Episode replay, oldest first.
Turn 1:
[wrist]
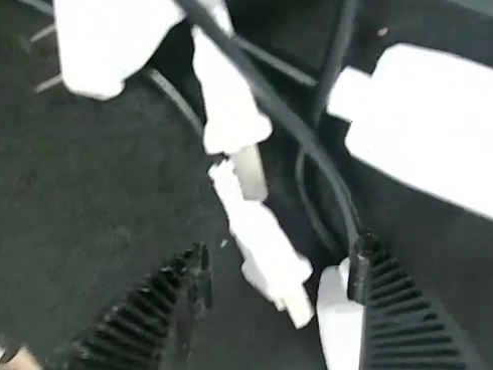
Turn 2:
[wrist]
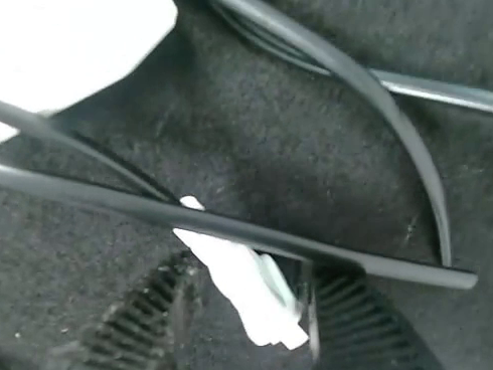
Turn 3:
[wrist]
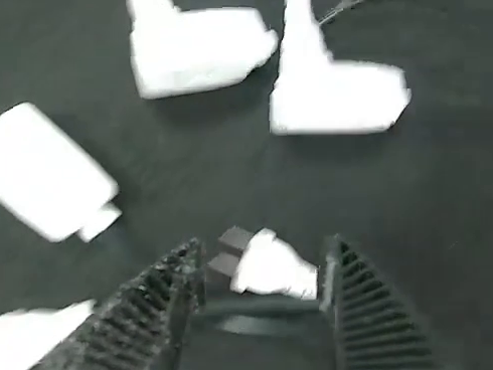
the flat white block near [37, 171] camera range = 17.9 cm
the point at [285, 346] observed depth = 20.5 cm
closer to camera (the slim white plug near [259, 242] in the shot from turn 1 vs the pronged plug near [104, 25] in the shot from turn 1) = the pronged plug
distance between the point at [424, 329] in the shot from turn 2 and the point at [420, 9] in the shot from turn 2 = 8.9 cm
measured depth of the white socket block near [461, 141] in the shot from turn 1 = 9.8 cm
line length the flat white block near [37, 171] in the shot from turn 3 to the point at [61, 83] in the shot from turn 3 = 4.3 cm
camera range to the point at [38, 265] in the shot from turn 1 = 15.2 cm
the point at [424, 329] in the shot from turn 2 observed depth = 13.4 cm
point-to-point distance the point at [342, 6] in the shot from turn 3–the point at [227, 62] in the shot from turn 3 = 6.9 cm
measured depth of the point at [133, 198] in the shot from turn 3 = 20.0 cm
